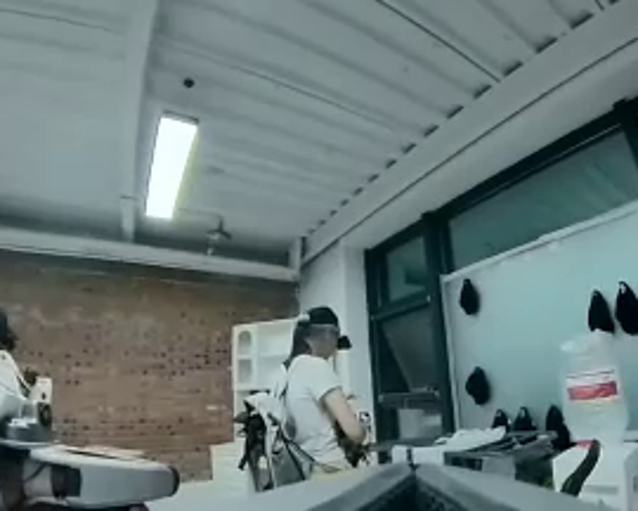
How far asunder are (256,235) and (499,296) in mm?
2834

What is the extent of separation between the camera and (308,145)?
8.966 feet

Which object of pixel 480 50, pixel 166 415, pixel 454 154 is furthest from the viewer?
pixel 166 415

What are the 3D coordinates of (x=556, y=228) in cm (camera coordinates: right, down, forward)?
(149.1, -20.8, 194.7)

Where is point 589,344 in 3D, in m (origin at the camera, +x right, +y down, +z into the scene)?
(1.042, 0.338, 1.099)

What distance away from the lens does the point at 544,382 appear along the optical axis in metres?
1.77

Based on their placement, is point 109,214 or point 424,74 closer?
point 424,74

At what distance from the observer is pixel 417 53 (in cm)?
186.5

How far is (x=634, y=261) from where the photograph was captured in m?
1.40

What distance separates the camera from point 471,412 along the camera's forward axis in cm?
224.3

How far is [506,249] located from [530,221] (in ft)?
0.89

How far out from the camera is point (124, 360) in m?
3.56

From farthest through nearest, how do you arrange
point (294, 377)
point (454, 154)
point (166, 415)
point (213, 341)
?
point (213, 341)
point (166, 415)
point (454, 154)
point (294, 377)

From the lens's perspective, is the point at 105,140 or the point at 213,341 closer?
the point at 105,140

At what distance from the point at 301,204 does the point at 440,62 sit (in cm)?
197.9

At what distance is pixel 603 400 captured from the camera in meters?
0.99

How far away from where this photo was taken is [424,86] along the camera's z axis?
6.855ft

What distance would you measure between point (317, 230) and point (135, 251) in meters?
1.93

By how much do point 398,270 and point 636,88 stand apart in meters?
2.48

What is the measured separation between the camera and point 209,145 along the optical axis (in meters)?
2.72

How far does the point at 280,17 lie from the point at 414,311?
7.758 feet

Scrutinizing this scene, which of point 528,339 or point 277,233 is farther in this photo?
point 277,233

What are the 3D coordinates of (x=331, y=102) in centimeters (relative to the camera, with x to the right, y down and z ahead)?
(5.6, -99.3, 229.9)
